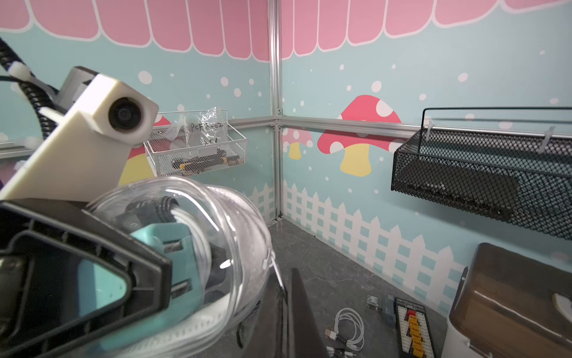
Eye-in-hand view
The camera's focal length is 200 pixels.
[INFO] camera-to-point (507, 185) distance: 32.6 cm.
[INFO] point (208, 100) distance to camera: 66.8 cm.
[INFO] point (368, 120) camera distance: 59.1 cm.
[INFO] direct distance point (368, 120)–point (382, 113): 4.4 cm.
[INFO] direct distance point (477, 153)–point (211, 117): 66.9 cm.
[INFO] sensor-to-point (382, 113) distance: 55.8 cm.
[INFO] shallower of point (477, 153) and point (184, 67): Point (477, 153).
